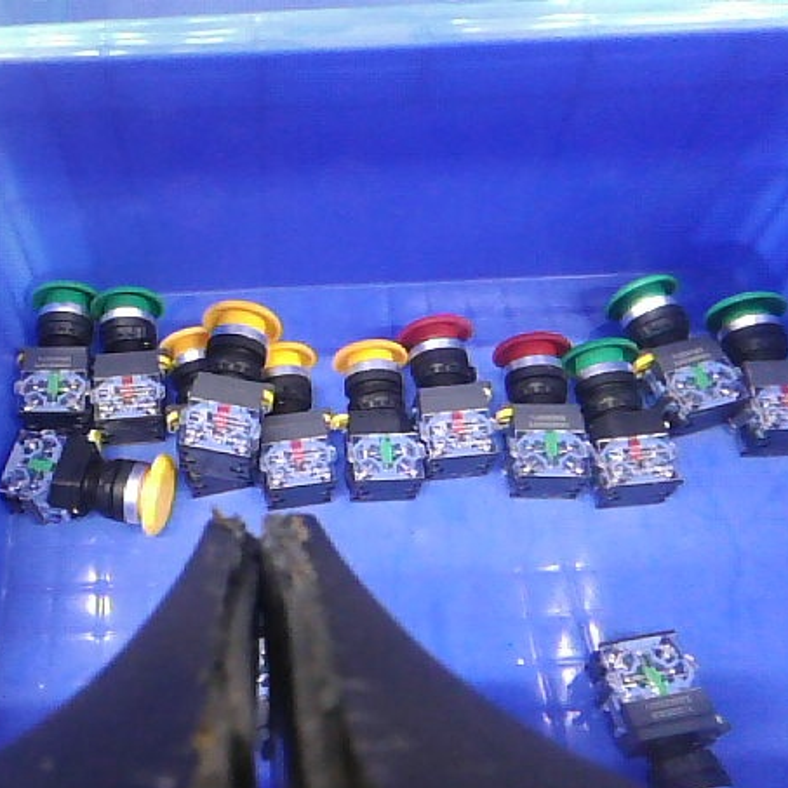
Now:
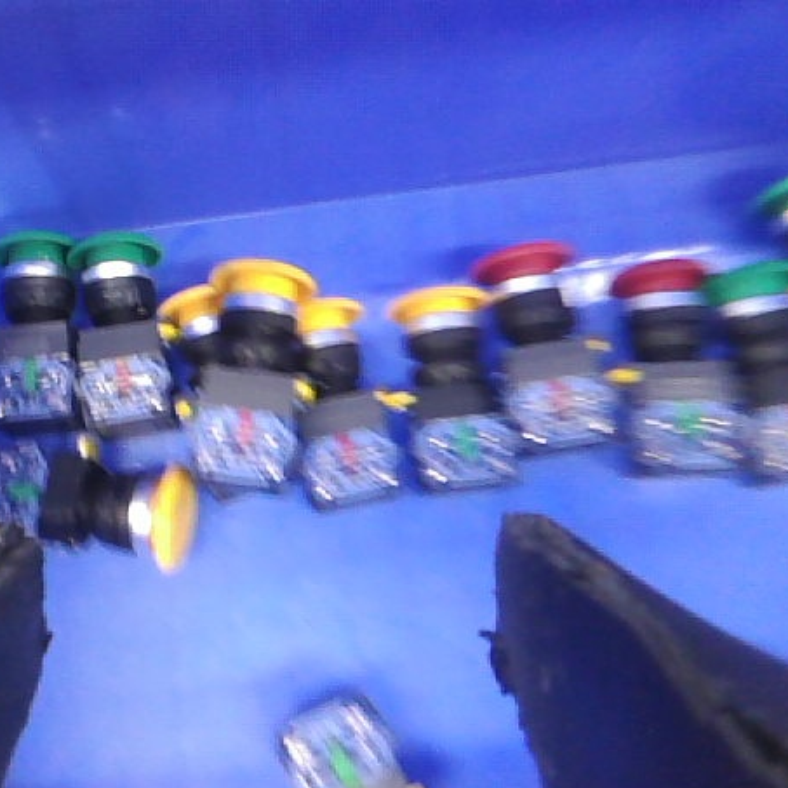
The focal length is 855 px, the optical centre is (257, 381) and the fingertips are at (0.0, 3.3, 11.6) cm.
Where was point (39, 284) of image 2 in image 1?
[68, 319]
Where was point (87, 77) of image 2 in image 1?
[130, 163]
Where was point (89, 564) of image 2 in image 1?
[86, 528]
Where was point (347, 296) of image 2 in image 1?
[303, 343]
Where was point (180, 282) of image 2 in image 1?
[176, 329]
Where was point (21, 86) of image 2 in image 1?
[82, 165]
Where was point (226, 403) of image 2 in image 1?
[210, 399]
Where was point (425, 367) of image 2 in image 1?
[359, 399]
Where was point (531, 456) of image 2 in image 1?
[437, 475]
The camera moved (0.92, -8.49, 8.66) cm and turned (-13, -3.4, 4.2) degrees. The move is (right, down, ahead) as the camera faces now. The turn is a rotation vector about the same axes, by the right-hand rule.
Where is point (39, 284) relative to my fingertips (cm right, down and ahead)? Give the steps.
Same point in image 1: (68, 319)
Lens distortion: small
Without the rotation = (68, 319) rotated by (13, 3.4, -4.2) degrees = (103, 132)
Parallax in y = 132 - 284 = -152 px
Pixels from centre = 132 - 381 = -249 px
Depth = (focal length * move down - pixels from centre * move ahead) / parallax = (855 * (-8.49) - (-249) * 8.66) / (-152) = (-7258.95 - (-2156.34)) / (-152) = -5102.61 / (-152) = 33.6 cm
Right of the camera = (x - centre x) * depth / focal length = (39 - 257) * 33.6 / 855 = -8.6 cm
Down from the camera = (y - centre y) * depth / focal length = (284 - 381) * 33.6 / 855 = -3.8 cm
Offset = (right, down, depth) - fingertips = (-8.6, -3.8, 33.6) - (0.0, 3.3, 11.6) = (-8.6, -7.1, 22.0) cm
If I closed now, would that point be between the fingertips? no
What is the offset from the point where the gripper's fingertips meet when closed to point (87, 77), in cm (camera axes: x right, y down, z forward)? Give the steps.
Same point in image 1: (130, 163)
Lens distortion: small
Without the rotation = (130, 163) rotated by (13, 3.4, -4.2) degrees = (148, -48)
Parallax in y = -48 - 77 = -125 px
Pixels from centre = -48 - 381 = -429 px
Depth = (focal length * move down - pixels from centre * move ahead) / parallax = (855 * (-8.49) - (-429) * 8.66) / (-125) = (-7258.95 - (-3715.14)) / (-125) = -3543.81 / (-125) = 28.4 cm
Right of the camera = (x - centre x) * depth / focal length = (87 - 257) * 28.4 / 855 = -5.6 cm
Down from the camera = (y - centre y) * depth / focal length = (77 - 381) * 28.4 / 855 = -10.1 cm
Offset = (right, down, depth) - fingertips = (-5.6, -10.1, 28.4) - (0.0, 3.3, 11.6) = (-5.6, -13.4, 16.8) cm
If I closed now, would that point be between the fingertips? no
